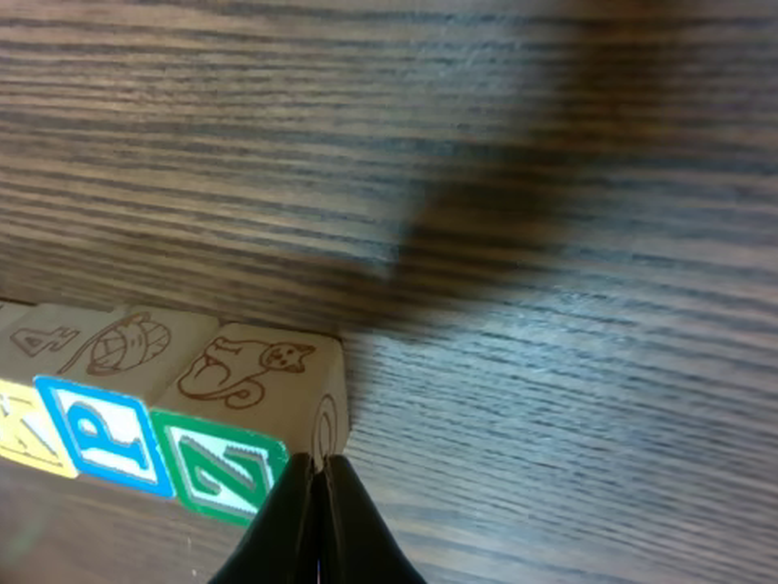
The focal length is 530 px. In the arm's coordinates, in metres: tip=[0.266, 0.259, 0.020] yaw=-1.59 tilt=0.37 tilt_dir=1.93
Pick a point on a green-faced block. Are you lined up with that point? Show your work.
Green-faced block: at (226, 461)
Where the gripper would land: (347, 408)
Gap right in the picture ≈ -0.018 m
Gap up in the picture ≈ -0.001 m
Picture right, in the arm's axes = (cos(yaw), sin(yaw)) = (cos(-1.59), sin(-1.59)) = (-0.019, -1.000)
Picture up, in the arm's axes = (-sin(yaw), cos(yaw)) = (1.000, -0.019)
Move = gap right × picture right + gap up × picture up = -0.018 × (-0.019, -1.000) + (-0.001) × (1.000, -0.019) = (-0.001, 0.018) m
Goal = tip + move = (0.266, 0.259) + (-0.001, 0.018) = (0.265, 0.277) m
Length of the move = √((-0.001)² + 0.018²) = 0.018 m
Lined up (within 0.02 m)? 0.018 < 0.02, so yes
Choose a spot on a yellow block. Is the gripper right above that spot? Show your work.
Yellow block: at (13, 416)
Where the gripper would land: (347, 408)
Gap right in the picture ≈ -0.076 m
Gap up in the picture ≈ -0.011 m
Picture right, in the arm's axes = (cos(yaw), sin(yaw)) = (cos(-1.59), sin(-1.59)) = (-0.019, -1.000)
Picture up, in the arm's axes = (-sin(yaw), cos(yaw)) = (1.000, -0.019)
Move = gap right × picture right + gap up × picture up = -0.076 × (-0.019, -1.000) + (-0.011) × (1.000, -0.019) = (-0.010, 0.076) m
Goal = tip + move = (0.266, 0.259) + (-0.010, 0.076) = (0.256, 0.335) m
Length of the move = √((-0.010)² + 0.076²) = 0.077 m
Lined up (within 0.02 m)? 0.077 ≥ 0.02, so no
